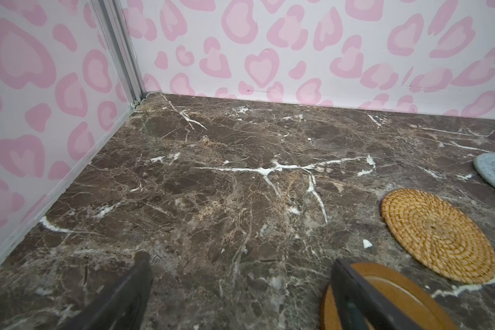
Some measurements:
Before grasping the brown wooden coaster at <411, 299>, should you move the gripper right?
yes
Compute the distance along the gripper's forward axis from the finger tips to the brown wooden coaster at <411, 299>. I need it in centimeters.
approx. 3.3 centimeters
